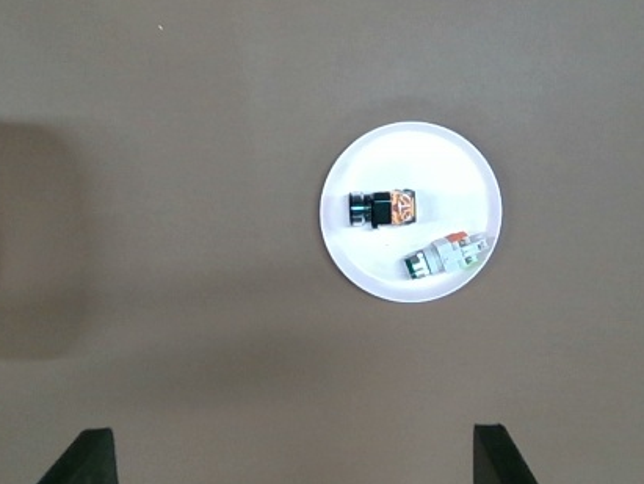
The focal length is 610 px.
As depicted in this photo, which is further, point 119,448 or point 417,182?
point 119,448

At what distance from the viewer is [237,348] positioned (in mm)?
660

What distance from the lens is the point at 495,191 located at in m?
0.61

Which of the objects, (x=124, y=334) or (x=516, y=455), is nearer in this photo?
(x=516, y=455)

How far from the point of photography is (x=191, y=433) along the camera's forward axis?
0.68 metres

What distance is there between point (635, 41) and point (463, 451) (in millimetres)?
467

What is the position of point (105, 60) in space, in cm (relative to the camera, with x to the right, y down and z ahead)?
(-22.5, -18.9, 62.6)

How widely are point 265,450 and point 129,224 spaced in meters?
0.29

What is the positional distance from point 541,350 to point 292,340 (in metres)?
0.27

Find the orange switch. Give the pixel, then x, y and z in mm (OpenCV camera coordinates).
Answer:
(384, 207), at (63, -35, 610)

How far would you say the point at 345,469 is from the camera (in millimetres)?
672

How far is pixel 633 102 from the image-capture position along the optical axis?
1.989ft

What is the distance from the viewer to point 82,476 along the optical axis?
0.13 m

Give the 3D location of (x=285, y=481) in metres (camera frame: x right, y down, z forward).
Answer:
(-0.039, 0.263, 0.677)

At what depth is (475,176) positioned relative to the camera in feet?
2.03

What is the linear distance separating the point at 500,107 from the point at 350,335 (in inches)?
11.26

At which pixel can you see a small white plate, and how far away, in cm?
[414,149], 61.8 cm

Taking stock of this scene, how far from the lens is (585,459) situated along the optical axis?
658 mm

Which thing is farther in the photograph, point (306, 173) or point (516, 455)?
point (306, 173)
